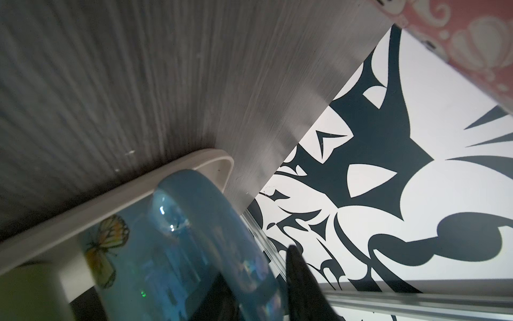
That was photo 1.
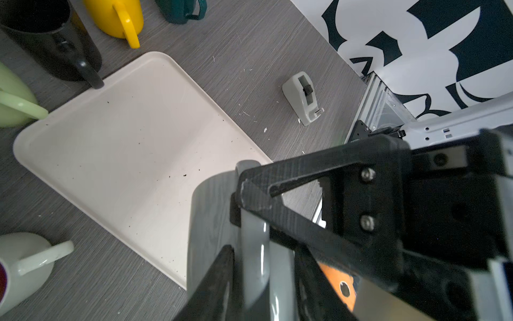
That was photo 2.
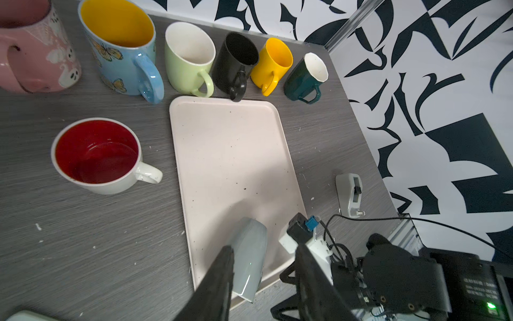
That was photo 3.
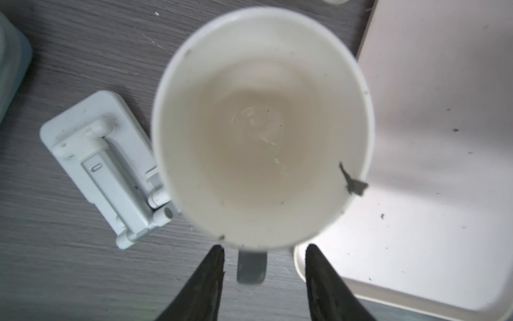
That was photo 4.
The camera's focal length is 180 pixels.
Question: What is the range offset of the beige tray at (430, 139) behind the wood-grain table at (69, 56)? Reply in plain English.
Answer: by 3.5 cm

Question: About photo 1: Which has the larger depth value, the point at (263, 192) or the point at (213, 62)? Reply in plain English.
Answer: The point at (263, 192) lies farther out.

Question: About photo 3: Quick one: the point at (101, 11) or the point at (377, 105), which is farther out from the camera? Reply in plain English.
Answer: The point at (377, 105) is more distant.

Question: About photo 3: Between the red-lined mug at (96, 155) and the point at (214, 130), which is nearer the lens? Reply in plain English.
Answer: That would be the red-lined mug at (96, 155).

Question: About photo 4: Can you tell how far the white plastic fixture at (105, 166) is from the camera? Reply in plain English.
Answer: Roughly 13.4 cm.

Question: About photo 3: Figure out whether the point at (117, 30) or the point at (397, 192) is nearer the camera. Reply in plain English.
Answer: The closer one is the point at (117, 30).

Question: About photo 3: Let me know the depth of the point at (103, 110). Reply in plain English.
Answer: It's about 30.5 cm away.

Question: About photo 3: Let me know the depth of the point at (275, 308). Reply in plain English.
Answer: It's 28.2 cm away.

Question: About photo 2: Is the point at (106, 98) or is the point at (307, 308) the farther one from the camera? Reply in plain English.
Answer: The point at (106, 98), I'd say.

